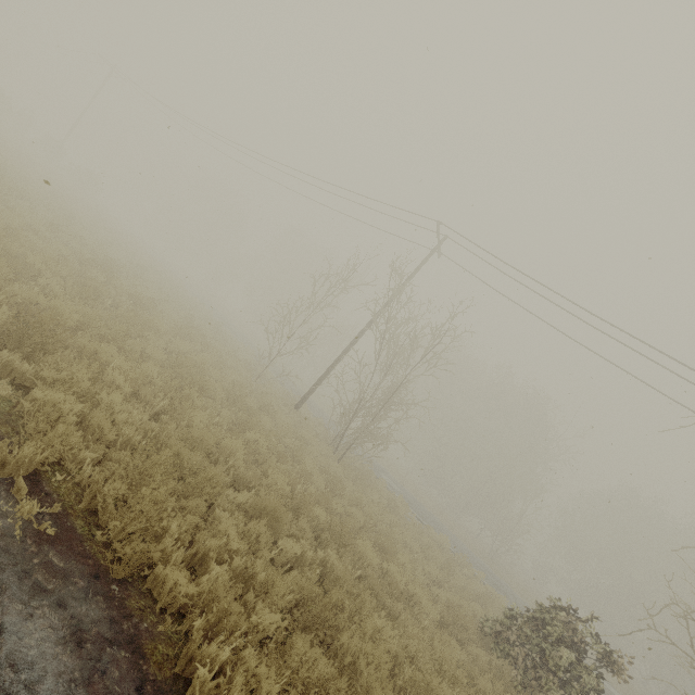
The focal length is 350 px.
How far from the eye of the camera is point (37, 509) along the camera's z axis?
3297mm

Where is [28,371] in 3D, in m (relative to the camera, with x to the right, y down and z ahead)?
(-4.42, 0.34, 4.82)

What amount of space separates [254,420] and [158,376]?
2.68m

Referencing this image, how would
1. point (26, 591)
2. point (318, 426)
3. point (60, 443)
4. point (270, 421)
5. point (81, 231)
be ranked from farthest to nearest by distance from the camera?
point (318, 426)
point (81, 231)
point (270, 421)
point (60, 443)
point (26, 591)

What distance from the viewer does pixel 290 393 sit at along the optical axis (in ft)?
68.7

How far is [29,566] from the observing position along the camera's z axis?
9.81 feet

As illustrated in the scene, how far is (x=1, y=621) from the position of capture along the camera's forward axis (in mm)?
2576

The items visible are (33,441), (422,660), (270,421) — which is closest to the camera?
(33,441)

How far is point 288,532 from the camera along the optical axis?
6281 millimetres

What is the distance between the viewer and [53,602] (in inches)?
114

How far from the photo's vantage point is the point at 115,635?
301 centimetres

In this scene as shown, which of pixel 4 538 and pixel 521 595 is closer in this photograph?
pixel 4 538

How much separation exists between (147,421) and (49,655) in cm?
374

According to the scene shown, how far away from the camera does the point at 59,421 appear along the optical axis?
424cm

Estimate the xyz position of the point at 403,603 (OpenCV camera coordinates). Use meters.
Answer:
(1.22, 5.59, 7.59)

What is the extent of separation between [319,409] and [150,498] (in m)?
23.5

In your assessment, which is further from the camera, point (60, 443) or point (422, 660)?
point (422, 660)

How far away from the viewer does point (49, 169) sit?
91.6ft

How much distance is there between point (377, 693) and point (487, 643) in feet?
24.0

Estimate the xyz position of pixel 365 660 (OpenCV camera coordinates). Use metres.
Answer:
(0.21, 3.70, 4.11)

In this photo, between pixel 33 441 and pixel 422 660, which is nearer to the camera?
pixel 33 441

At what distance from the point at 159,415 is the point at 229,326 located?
83.8ft
